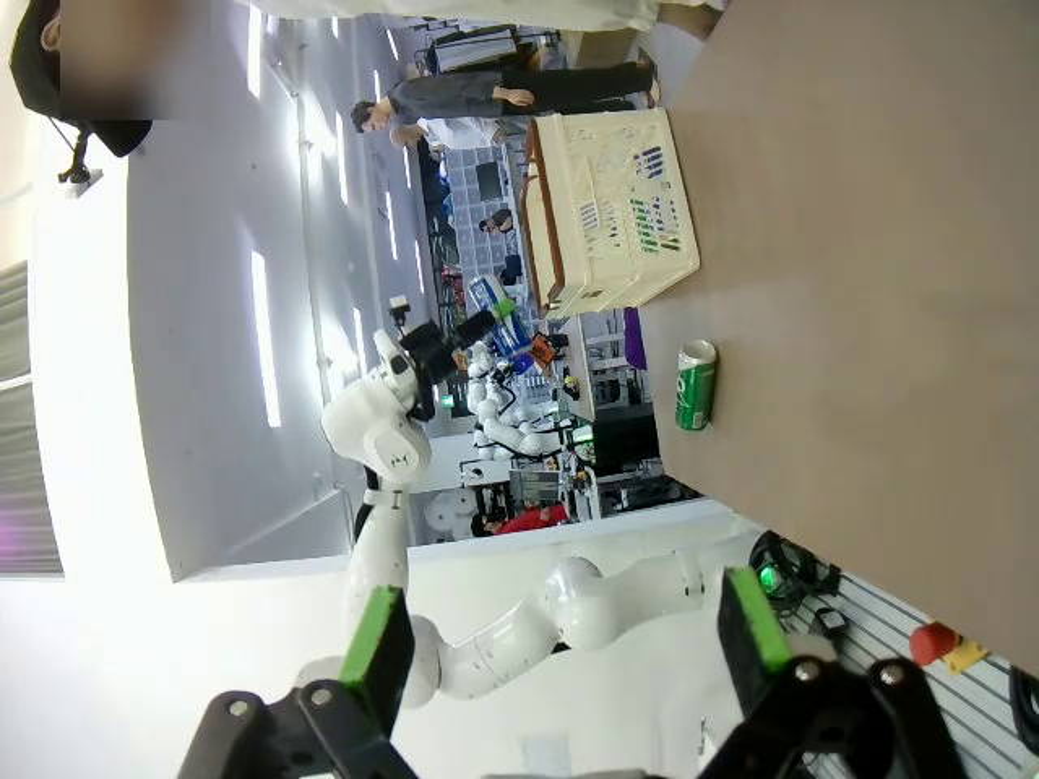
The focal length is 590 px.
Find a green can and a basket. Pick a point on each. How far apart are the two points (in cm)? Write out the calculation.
Green can: at (697, 385), depth ~ 79.6 cm
Basket: at (609, 210), depth ~ 77.1 cm
Offset across the image ~ 27.2 cm
Depth offset = 79.6 - 77.1 = 2.5 cm
Straight-line distance = sqrt(offset across the image**2 + depth offset**2) = sqrt(27.2**2 + 2.5**2) = 27.3 cm
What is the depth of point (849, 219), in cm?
41.5
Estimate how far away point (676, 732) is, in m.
1.865
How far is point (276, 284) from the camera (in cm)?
319.4
